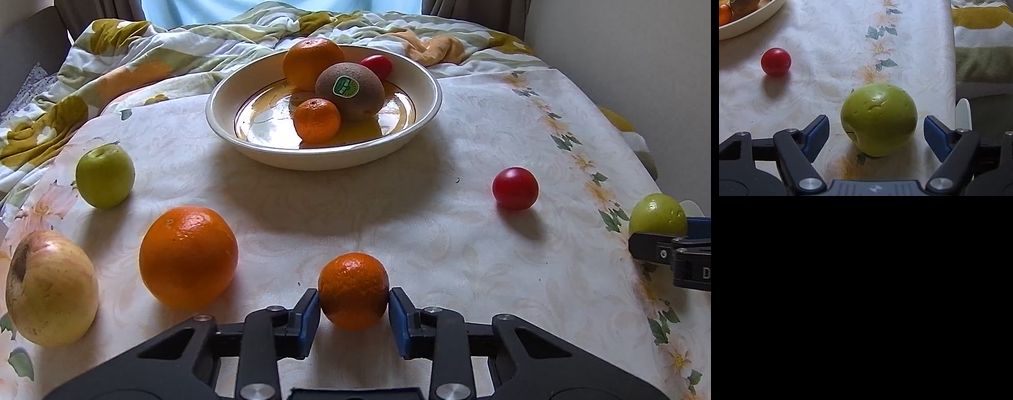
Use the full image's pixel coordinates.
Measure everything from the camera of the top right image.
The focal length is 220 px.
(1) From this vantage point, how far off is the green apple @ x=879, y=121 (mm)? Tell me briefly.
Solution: Along the camera's viewing axis, the green apple @ x=879, y=121 is 122 mm out.
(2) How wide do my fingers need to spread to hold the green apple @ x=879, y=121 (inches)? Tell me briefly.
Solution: The width of the green apple @ x=879, y=121 is 1.8 in.
